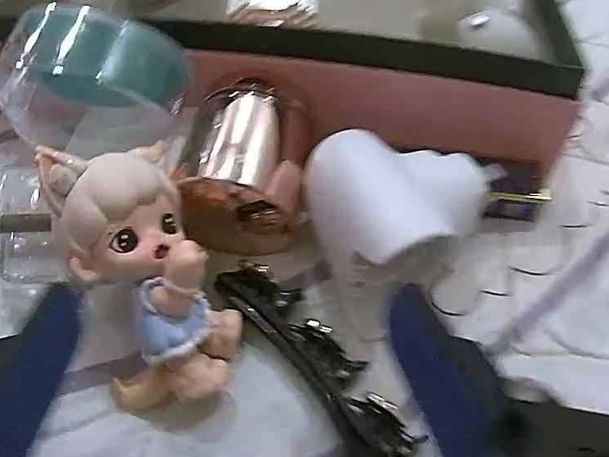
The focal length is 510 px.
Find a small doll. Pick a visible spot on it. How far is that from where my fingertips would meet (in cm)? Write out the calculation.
Where the fingertips would meet: at (235, 301), depth ≈ 12.9 cm
Small doll: at (116, 207), depth ≈ 13.4 cm
Ahead = object depth - fingertip depth = 13.4 - 12.9 = 0.5 cm
Right of the fingertips ≈ -3.2 cm
Down from the fingertips ≈ -2.4 cm
Total distance = √(ahead² + right² + down²) = √(0.5² + (-3.2)² + (-2.4)²) = 4.0 cm
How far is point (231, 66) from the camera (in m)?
0.184
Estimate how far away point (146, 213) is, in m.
0.140
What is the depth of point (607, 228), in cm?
16.3
